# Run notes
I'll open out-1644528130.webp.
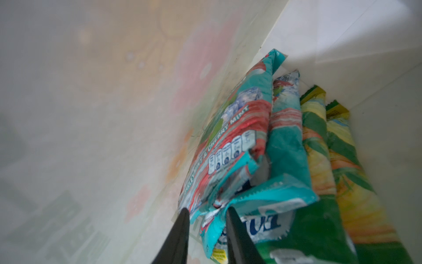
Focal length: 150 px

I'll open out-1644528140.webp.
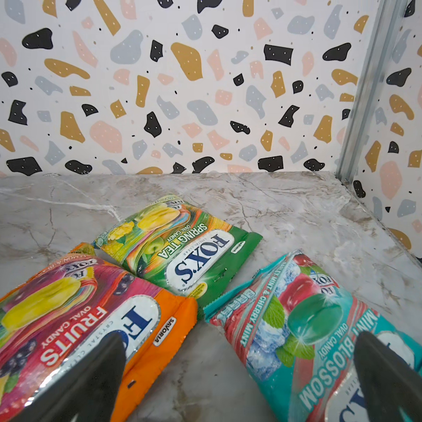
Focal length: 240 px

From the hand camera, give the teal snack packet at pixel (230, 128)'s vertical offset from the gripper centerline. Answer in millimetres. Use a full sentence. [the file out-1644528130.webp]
Relative to where the jaws point in the wrist view, the teal snack packet at pixel (230, 128) is 42 millimetres up.

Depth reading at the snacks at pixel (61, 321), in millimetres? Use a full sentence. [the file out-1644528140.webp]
The distance between the camera and the snacks at pixel (61, 321) comes out to 178 millimetres.

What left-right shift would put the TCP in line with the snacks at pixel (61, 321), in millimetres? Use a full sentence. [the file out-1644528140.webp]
To line the gripper up with the snacks at pixel (61, 321), it needs to move 136 millimetres left.

